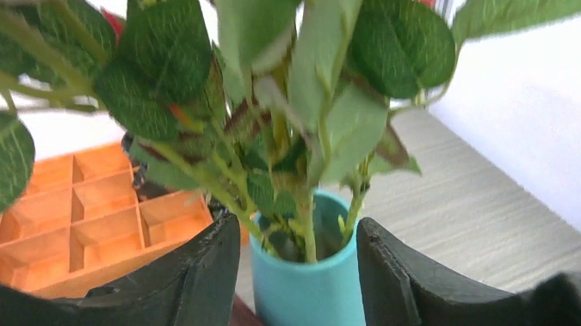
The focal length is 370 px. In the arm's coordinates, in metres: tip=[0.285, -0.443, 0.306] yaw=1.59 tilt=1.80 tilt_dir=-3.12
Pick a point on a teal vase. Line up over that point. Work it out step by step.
Teal vase: pixel (309, 308)
Where the gripper would land: below the image
Offset right in the image ≈ 0.009 m
Offset up in the image ≈ 0.028 m
Image right, in the arm's axes = (cos(yaw), sin(yaw)) = (cos(1.59), sin(1.59)) = (-0.019, 1.000)
Image up, in the arm's axes = (-sin(yaw), cos(yaw)) = (-1.000, -0.019)
Move = offset right × image right + offset up × image up = 0.009 × (-0.019, 1.000) + 0.028 × (-1.000, -0.019) = (-0.028, 0.008) m
Target = tip + move = (0.285, -0.443) + (-0.028, 0.008) = (0.257, -0.435) m
Distance to move = √((-0.028)² + 0.008²) = 0.029 m
Lined up already (within 0.02 m)? 0.029 ≥ 0.02, so no
